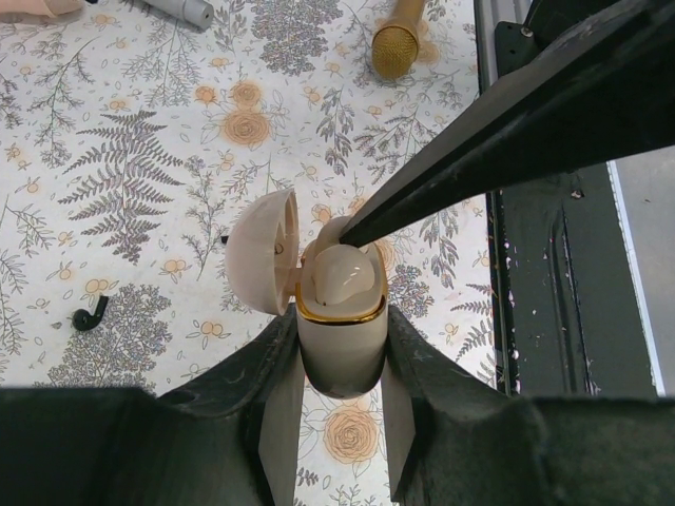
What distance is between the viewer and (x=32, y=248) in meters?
0.364

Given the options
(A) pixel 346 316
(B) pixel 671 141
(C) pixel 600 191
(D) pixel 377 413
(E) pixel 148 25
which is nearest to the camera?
(B) pixel 671 141

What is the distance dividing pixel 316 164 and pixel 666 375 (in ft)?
1.158

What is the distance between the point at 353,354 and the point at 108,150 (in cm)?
38.7

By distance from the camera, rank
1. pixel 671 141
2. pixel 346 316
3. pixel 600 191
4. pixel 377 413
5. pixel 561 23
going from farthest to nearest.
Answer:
pixel 600 191 > pixel 561 23 > pixel 377 413 > pixel 346 316 > pixel 671 141

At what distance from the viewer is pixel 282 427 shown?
94 mm

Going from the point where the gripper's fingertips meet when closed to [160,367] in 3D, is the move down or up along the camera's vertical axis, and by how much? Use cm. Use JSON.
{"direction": "down", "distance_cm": 6.4}

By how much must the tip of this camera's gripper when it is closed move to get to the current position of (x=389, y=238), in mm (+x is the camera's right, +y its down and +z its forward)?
(45, -33, 251)

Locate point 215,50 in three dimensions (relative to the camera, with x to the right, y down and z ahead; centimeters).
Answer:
(-12.6, -21.1, 47.4)

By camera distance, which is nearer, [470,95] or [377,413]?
[377,413]

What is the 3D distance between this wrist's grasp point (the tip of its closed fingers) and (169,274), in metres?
0.256

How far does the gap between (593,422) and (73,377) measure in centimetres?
36.9

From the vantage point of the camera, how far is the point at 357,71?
1.578ft

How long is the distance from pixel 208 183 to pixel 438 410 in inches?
14.71

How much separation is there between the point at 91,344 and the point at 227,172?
7.05 inches

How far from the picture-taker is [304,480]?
31.4 centimetres

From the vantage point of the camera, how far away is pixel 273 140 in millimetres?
432

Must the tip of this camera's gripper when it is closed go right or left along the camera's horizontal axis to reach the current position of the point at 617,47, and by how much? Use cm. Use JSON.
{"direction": "right", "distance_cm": 3.6}

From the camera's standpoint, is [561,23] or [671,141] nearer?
[671,141]

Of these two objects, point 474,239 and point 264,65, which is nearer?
point 474,239

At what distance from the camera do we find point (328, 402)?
1.106 ft

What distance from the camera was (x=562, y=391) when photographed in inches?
14.02

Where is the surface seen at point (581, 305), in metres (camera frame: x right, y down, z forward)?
(0.214, 0.046, 0.389)

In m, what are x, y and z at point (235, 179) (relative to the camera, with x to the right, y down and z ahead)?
(-0.091, -0.066, 0.410)

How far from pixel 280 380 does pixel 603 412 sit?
6.7 centimetres

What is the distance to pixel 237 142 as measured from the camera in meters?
0.427

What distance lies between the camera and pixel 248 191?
406mm
